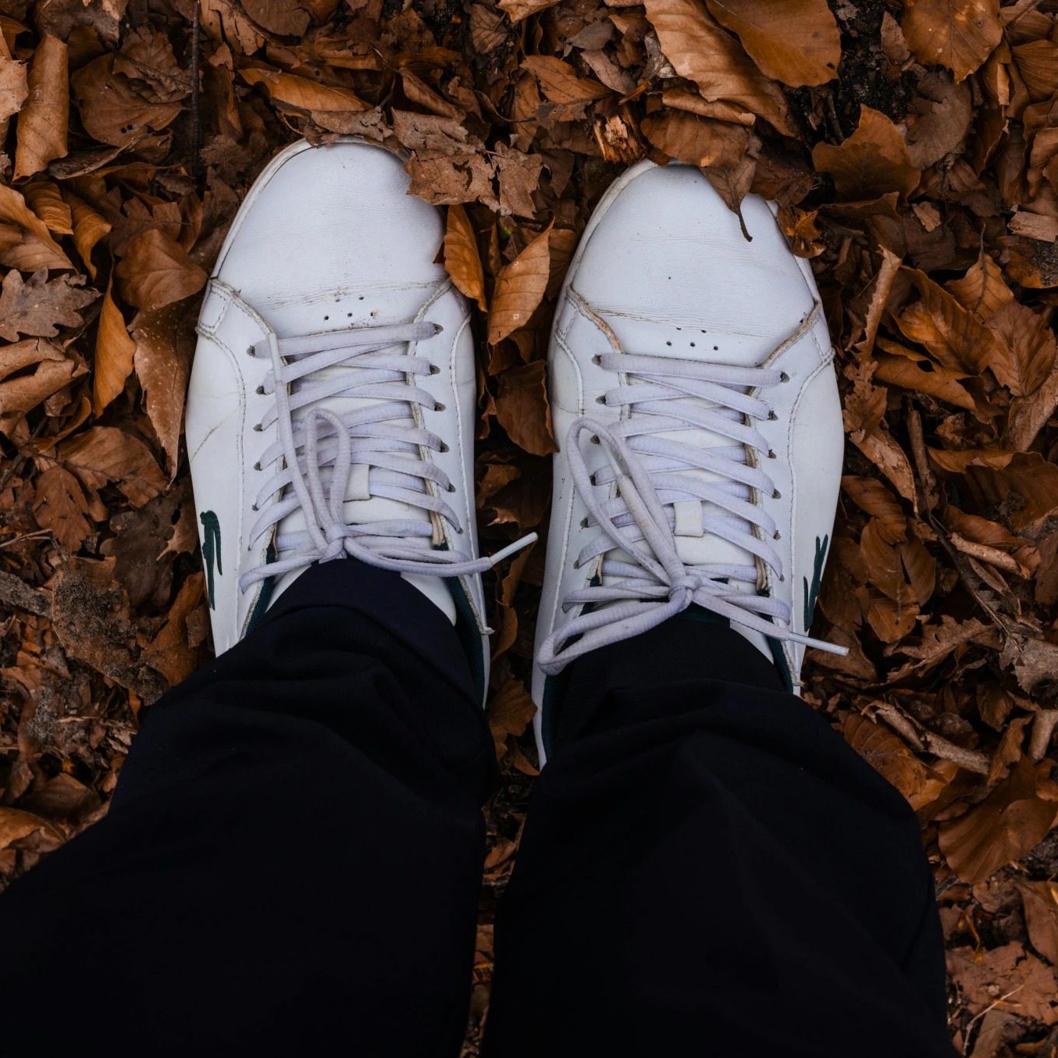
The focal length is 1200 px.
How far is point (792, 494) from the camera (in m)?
0.478
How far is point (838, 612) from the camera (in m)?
0.486
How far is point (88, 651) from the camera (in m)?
0.471
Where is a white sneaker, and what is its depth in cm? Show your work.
Pixel: (687, 426)
Endpoints: (543, 751), (698, 173)
Size in pixels = √((698 - 543)² + (751 - 173)²) = 598 px
Physical size ≈ 23.8 cm
Distance = focal length · physical size / size in pixels = 1200 · 23.8 / 598 = 47.8 cm
